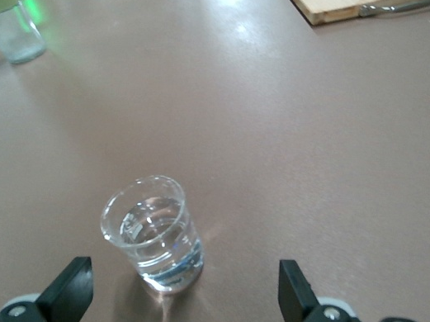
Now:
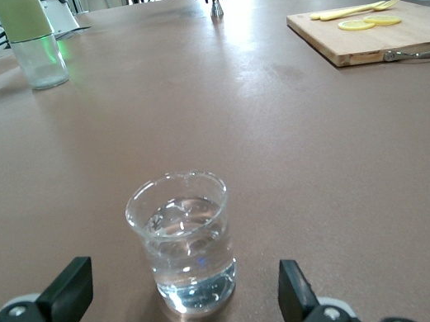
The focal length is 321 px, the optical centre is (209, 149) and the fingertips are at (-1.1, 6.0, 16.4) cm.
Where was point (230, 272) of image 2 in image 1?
[198, 256]
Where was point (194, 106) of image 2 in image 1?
[171, 79]
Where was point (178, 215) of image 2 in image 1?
[148, 212]
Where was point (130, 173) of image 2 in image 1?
[114, 158]
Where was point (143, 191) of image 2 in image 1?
[113, 202]
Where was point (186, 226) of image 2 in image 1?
[156, 220]
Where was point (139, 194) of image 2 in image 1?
[111, 205]
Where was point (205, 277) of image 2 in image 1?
[176, 264]
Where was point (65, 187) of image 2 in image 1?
[55, 176]
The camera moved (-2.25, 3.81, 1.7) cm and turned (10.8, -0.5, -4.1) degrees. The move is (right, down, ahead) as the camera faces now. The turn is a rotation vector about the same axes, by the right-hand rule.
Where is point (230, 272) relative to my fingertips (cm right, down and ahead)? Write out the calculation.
Same point in image 1: (198, 256)
Lens distortion: small
Corrected for the turn = (198, 256) rotated by (-10.8, 0.5, 4.1) degrees = (189, 327)
Parallax in y = 327 - 272 = 55 px
Pixels from centre = 327 - 149 = 178 px
Depth = (focal length * move down - pixels from centre * move ahead) / parallax = (321 * 3.81 - 178 * 1.7) / 55 = (1223.01 - 302.6) / 55 = 920.41 / 55 = 16.7 cm
Right of the camera = (x - centre x) * depth / focal length = (230 - 209) * 16.7 / 321 = 1.1 cm
Down from the camera = (y - centre y) * depth / focal length = (272 - 149) * 16.7 / 321 = 6.4 cm
From the fingertips = (right, down, depth) - fingertips = (1.1, 6.4, 16.7) - (-1.1, 6.0, 16.4) = (2.2, 0.4, 0.3) cm
Would closing now pinch that exact spot? maybe
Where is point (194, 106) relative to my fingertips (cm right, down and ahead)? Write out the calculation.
Same point in image 1: (171, 79)
Lens distortion: small
Corrected for the turn = (171, 79) rotated by (-10.8, 0.5, 4.1) degrees = (178, 138)
Parallax in y = 138 - 106 = 32 px
Pixels from centre = 138 - 149 = -11 px
Depth = (focal length * move down - pixels from centre * move ahead) / parallax = (321 * 3.81 - (-11) * 1.7) / 32 = (1223.01 - (-18.7)) / 32 = 1241.71 / 32 = 38.8 cm
Right of the camera = (x - centre x) * depth / focal length = (194 - 209) * 38.8 / 321 = -1.8 cm
Down from the camera = (y - centre y) * depth / focal length = (106 - 149) * 38.8 / 321 = -5.2 cm
From the fingertips = (right, down, depth) - fingertips = (-1.8, -5.2, 38.8) - (-1.1, 6.0, 16.4) = (-0.7, -11.2, 22.4) cm
Would closing now pinch that exact spot? no
